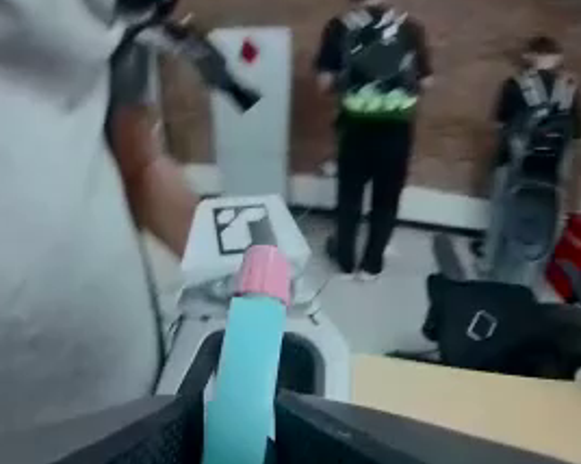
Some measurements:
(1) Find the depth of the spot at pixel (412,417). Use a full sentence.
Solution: The distance between the camera and the spot at pixel (412,417) comes out to 0.52 m.
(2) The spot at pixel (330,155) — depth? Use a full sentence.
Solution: The scene depth at the spot at pixel (330,155) is 2.74 m.
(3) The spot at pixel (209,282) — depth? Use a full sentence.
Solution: From the viewpoint of this photo, the spot at pixel (209,282) is 0.23 m away.
